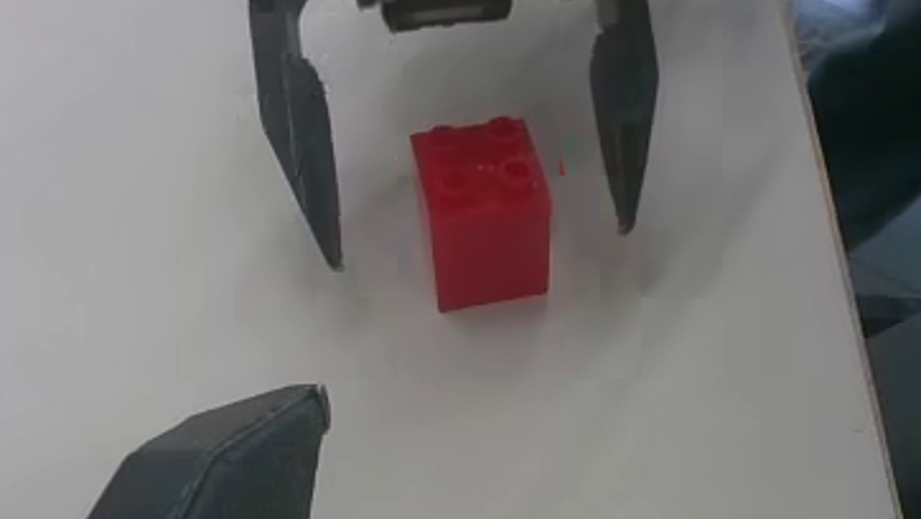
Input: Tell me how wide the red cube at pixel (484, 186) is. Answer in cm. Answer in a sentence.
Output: The breadth of the red cube at pixel (484, 186) is about 3.0 cm.
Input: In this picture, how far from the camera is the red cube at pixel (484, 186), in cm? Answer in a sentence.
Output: Relative to the camera, the red cube at pixel (484, 186) sits at a depth of 24.3 cm.
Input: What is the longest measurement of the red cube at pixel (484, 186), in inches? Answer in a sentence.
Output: Taking its longest dimension, the red cube at pixel (484, 186) measures about 1.7 in.
